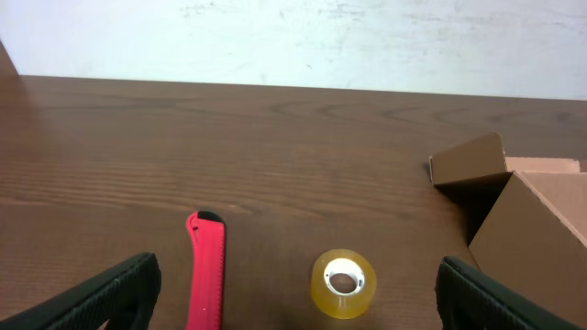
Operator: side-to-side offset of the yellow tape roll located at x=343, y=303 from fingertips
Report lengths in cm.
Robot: Around 3.8 cm right.
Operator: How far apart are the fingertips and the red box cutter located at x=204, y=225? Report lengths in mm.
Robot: Distance is 213 mm.
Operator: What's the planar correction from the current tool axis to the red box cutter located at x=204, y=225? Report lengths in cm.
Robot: It's 8.8 cm left and 10.7 cm down in the gripper's frame.
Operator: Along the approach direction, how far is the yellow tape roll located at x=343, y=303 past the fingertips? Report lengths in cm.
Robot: Something like 9.2 cm.
